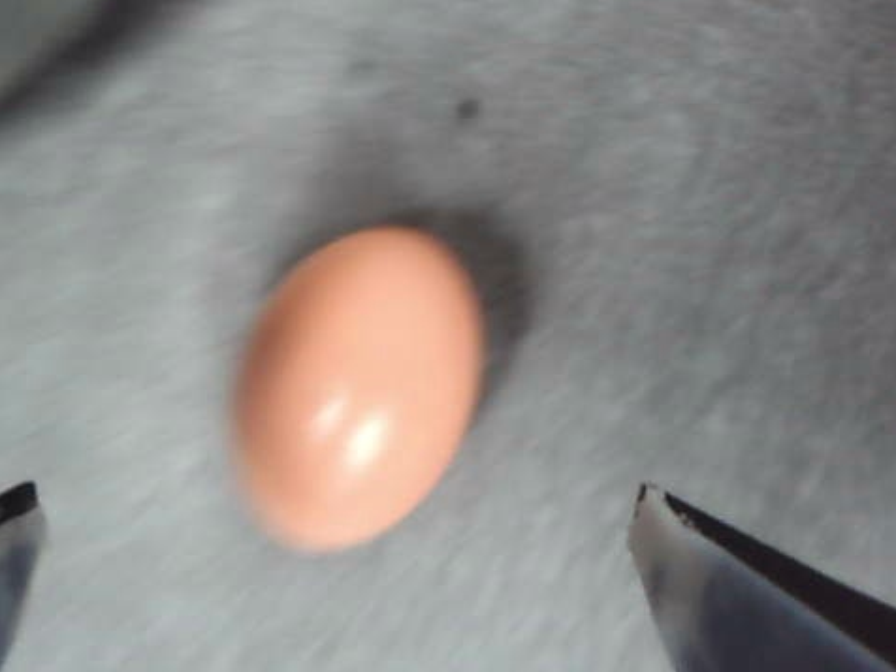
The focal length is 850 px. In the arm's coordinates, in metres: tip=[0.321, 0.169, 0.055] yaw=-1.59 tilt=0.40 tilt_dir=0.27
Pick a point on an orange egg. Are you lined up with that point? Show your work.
Orange egg: at (358, 383)
Where the gripper would land: (349, 494)
Error right in the image ≈ 0.002 m
Error up in the image ≈ 0.019 m
Image right, in the arm's axes = (cos(yaw), sin(yaw)) = (cos(-1.59), sin(-1.59)) = (-0.019, -1.000)
Image up, in the arm's axes = (-sin(yaw), cos(yaw)) = (1.000, -0.019)
Move = error right · image right + error up · image up = 0.002 · (-0.019, -1.000) + 0.019 · (1.000, -0.019) = (0.019, -0.002) m
New position = tip + move = (0.321, 0.169) + (0.019, -0.002) = (0.340, 0.167) m
Length of the move = √(0.019² + (-0.002)²) = 0.019 m
Lined up (within 0.02 m)? 0.019 < 0.02, so yes
